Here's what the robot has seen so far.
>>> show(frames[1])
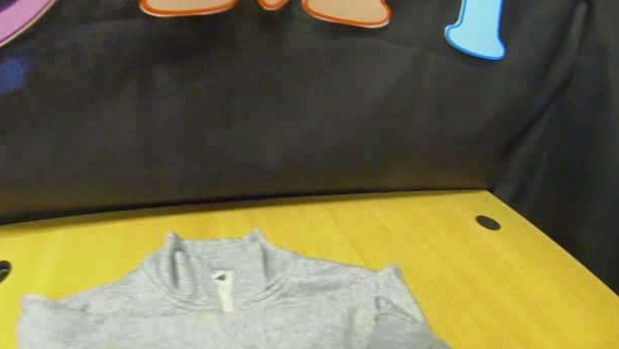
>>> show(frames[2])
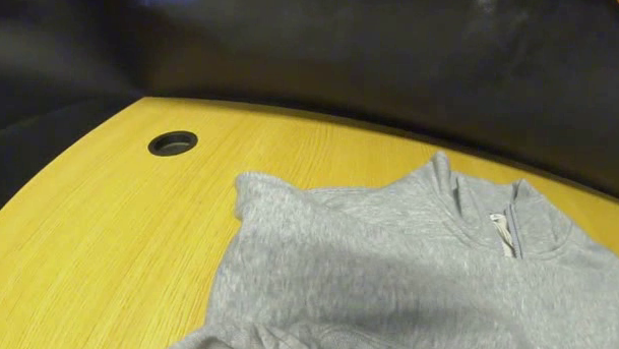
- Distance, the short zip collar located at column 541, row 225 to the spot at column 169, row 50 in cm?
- 48.1 cm.
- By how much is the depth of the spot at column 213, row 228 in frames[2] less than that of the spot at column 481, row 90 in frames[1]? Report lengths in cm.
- 29.2 cm.
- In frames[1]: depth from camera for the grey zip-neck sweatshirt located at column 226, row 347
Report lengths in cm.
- 25.4 cm.
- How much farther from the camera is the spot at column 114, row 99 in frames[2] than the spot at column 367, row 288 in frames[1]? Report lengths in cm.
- 7.5 cm.
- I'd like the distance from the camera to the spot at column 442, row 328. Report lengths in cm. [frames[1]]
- 29.7 cm.
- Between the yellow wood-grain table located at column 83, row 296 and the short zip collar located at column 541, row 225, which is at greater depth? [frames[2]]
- The short zip collar.
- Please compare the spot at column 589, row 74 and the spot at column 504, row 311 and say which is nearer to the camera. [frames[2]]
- The spot at column 504, row 311.
